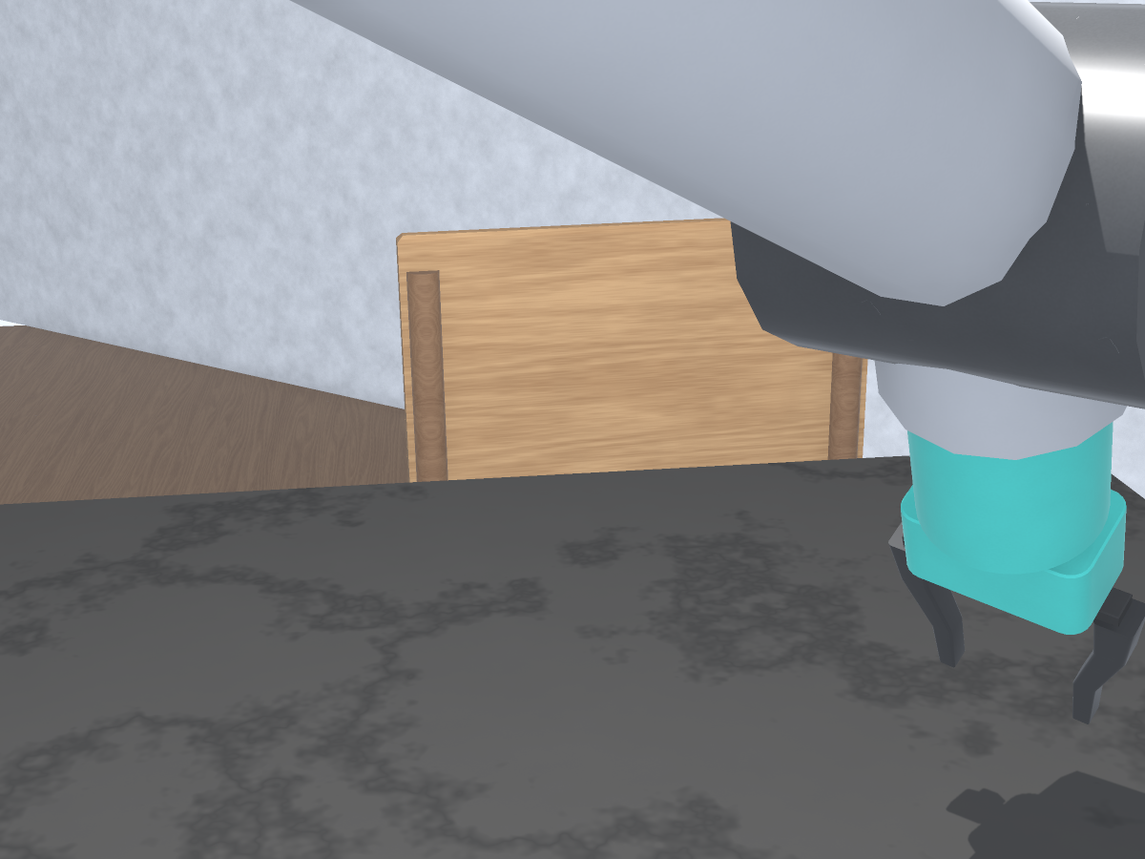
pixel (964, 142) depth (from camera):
327 mm
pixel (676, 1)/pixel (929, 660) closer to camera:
pixel (676, 1)
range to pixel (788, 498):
1030 mm
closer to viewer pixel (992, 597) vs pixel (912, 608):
pixel (992, 597)
